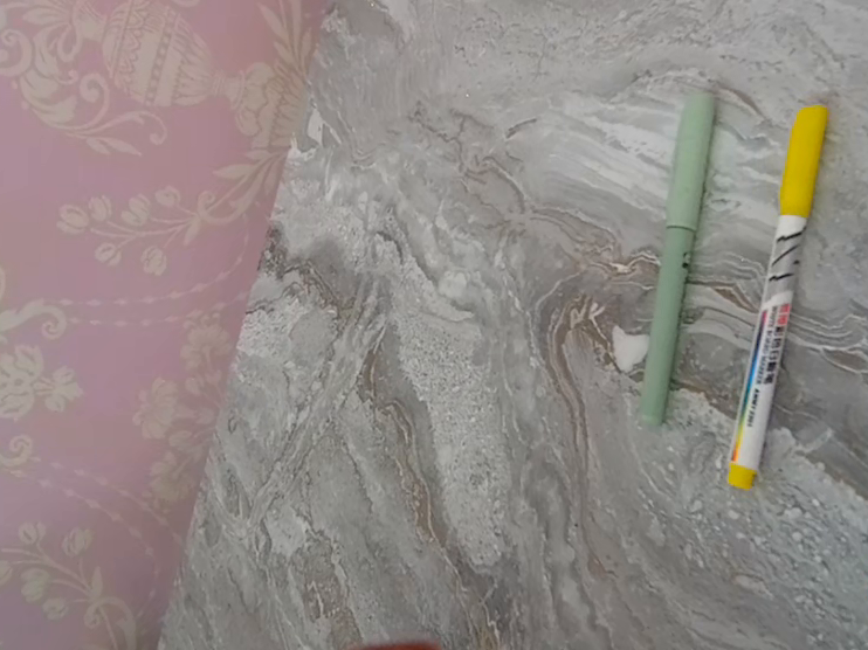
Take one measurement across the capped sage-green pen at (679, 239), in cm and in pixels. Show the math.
Actual span ≈ 13.8 cm
Endpoints: (654, 425), (700, 91)
Span in the image = sqrt((700 - 654)^2 + (425 - 91)^2) = 337 px
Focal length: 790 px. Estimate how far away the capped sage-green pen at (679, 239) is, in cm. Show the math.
Distance from the camera = focal length * actual span / span in the image = 790 * 13.8 / 337 = 32.4 cm
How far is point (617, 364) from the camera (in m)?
0.36
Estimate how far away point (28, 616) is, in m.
0.66
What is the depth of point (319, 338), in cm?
56.4
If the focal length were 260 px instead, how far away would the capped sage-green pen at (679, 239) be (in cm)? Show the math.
Distance from the camera = focal length * actual span / span in the image = 260 * 13.8 / 337 = 10.6 cm
